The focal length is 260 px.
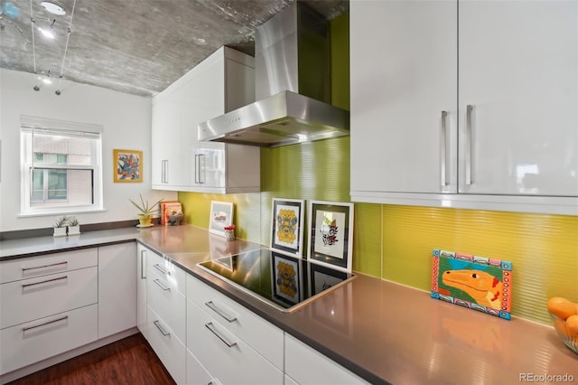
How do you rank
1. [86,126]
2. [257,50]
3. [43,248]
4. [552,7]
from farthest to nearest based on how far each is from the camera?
[86,126] → [43,248] → [257,50] → [552,7]

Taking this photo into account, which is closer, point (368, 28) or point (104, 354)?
point (368, 28)

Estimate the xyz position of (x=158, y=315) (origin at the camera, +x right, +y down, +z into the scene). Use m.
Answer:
(-0.98, 0.93, 1.97)

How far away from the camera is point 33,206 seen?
2.38 m

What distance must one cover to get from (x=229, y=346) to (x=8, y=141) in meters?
2.58

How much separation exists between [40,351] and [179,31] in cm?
248

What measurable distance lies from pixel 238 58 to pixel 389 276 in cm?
174

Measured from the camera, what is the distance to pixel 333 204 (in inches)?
61.7

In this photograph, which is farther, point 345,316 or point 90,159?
point 90,159

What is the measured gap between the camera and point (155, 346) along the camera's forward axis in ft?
6.64

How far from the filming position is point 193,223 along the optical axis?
2941 millimetres

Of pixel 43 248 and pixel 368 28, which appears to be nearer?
pixel 368 28

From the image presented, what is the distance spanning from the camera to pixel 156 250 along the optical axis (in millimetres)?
1933

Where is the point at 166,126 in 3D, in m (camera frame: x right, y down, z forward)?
(-1.22, -0.66, 2.61)

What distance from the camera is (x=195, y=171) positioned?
7.00 feet

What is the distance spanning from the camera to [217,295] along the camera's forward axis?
1323 mm

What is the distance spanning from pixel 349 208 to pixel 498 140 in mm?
807

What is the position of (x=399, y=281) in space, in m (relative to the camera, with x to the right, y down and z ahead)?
(0.56, 0.45, 1.32)

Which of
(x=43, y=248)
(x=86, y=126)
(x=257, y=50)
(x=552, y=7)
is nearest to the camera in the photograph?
(x=552, y=7)

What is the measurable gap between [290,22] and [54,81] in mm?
2321

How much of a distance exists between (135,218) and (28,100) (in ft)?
4.52

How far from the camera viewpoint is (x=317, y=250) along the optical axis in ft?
5.34

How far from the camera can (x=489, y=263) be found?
1028mm
